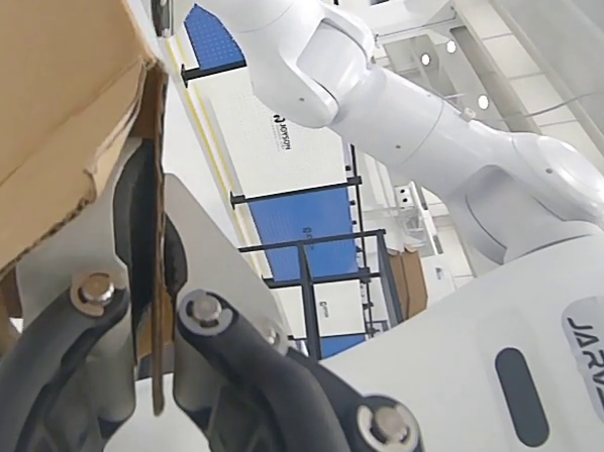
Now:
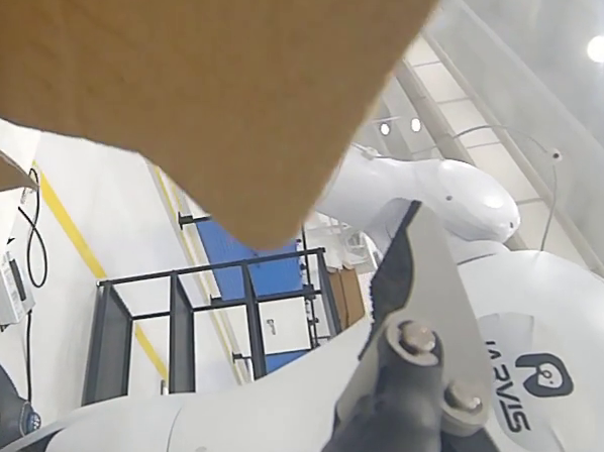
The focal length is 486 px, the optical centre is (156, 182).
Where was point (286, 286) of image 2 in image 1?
[340, 268]
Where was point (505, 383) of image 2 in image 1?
[603, 370]
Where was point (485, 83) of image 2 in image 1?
[560, 56]
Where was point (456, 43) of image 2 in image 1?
[530, 14]
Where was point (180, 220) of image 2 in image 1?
[232, 200]
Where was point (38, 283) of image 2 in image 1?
hidden
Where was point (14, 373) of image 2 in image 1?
hidden
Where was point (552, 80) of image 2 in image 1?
out of view
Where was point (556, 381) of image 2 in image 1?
out of view
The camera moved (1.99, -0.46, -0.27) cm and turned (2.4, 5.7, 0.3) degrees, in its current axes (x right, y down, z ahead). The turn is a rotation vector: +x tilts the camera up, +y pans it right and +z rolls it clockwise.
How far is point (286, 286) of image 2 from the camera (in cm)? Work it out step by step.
In image 1: (340, 268)
Lens distortion: small
Corrected for the turn = (340, 268) rotated by (-2.4, -5.7, -0.3) degrees = (288, 285)
Shift in x = 288 - 286 = 2 px, too small to triangulate
Estimated depth ≈ 324.3 cm
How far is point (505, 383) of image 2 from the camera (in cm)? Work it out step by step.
In image 1: (603, 370)
Lens distortion: too large to triangulate
Estimated depth ≈ 31.9 cm
